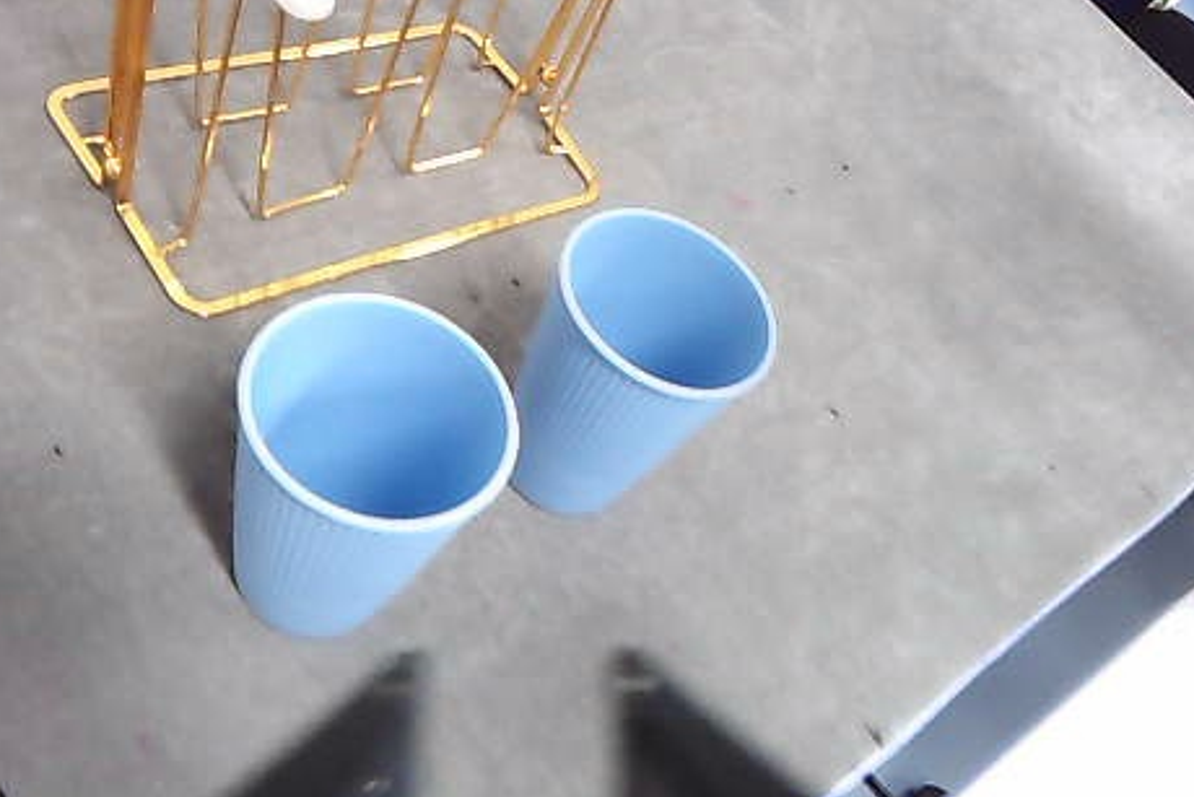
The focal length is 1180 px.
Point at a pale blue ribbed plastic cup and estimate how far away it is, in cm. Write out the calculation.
Pixel: (657, 325)
Endpoints: (594, 509), (696, 225)
Span in pixels = √((696 - 594)² + (509 - 225)²) = 302 px
True span ≈ 11.7 cm
Distance = focal length × true span / span in pixels = 1180 × 11.7 / 302 = 45.7 cm
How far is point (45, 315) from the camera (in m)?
0.45
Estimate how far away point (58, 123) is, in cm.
49.6
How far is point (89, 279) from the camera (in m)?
0.46
